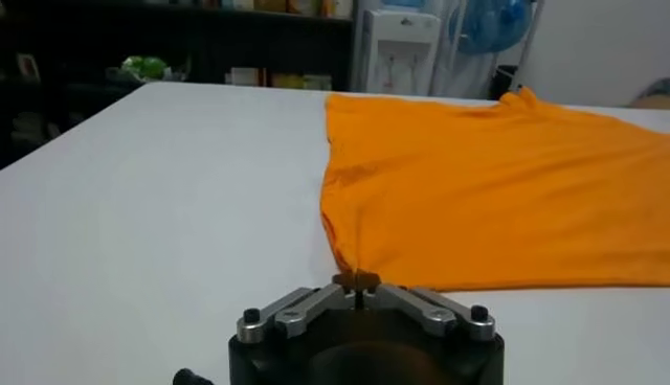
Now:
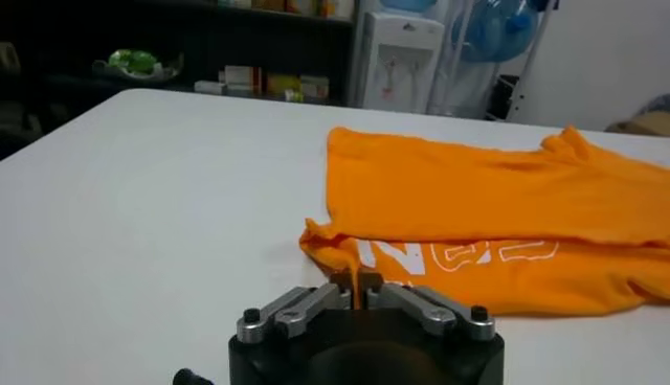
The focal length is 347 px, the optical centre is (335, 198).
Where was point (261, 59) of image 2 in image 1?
[265, 59]
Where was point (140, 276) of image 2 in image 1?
[181, 214]
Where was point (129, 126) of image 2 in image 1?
[155, 111]
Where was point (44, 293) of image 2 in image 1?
[108, 225]
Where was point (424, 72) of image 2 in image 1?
[423, 65]
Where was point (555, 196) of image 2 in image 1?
[534, 155]
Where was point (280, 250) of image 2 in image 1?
[292, 196]
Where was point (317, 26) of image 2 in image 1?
[318, 25]
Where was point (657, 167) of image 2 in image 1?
[634, 133]
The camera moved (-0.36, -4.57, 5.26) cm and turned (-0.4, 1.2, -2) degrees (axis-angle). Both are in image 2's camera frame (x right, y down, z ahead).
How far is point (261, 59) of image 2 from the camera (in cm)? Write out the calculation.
In image 1: (265, 59)
Lens distortion: small
Without the rotation = (265, 59) rotated by (0.4, -1.2, 2) degrees = (262, 53)
Shift in y = 53 - 59 = -6 px, too small to triangulate
Estimated depth ≈ 174.7 cm
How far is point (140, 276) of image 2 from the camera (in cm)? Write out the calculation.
In image 1: (181, 214)
Lens distortion: small
Without the rotation = (181, 214) rotated by (0.4, -1.2, 2) degrees = (172, 206)
Shift in y = 206 - 276 = -70 px
Pixels from centre = 206 - 198 = 8 px
Depth = (focal length × move down - pixels from centre × move ahead) / shift = (347 × (-4.57) - 8 × 5.26) / (-70) = (-1585.79 - 42.08) / (-70) = -1627.87 / (-70) = 23.3 cm
